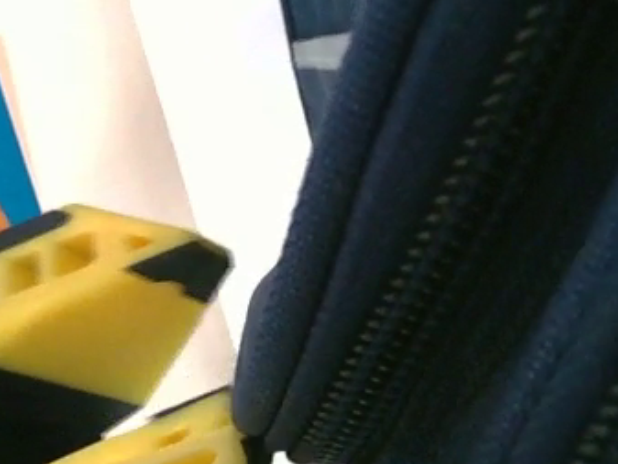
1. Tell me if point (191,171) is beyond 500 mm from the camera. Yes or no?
yes
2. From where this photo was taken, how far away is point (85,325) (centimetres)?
16.1 cm
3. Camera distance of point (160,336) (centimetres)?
17.2 cm
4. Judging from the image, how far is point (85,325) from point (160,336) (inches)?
0.7 in
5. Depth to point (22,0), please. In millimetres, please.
721 mm
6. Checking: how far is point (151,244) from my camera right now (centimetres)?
15.5 cm
